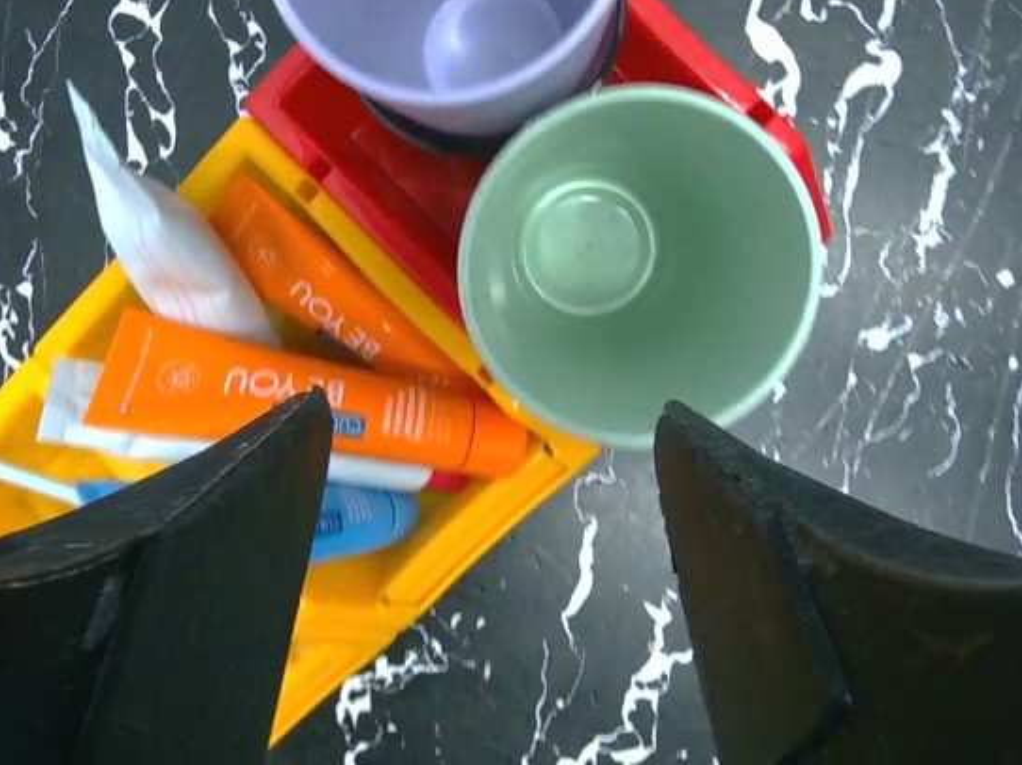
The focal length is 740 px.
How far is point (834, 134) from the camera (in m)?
0.305
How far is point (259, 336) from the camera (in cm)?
27.2
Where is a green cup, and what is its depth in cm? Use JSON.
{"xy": [643, 255], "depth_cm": 29.6}
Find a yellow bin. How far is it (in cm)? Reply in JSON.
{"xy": [362, 600], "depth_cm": 29.0}
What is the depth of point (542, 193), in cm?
29.5
